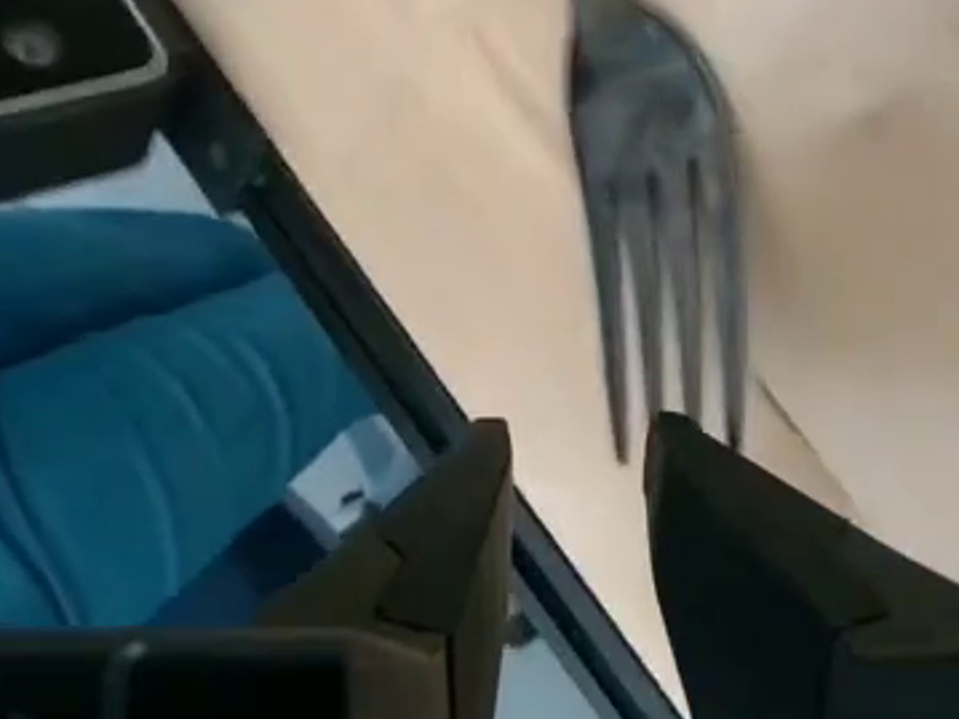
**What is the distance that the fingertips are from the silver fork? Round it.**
~5 cm

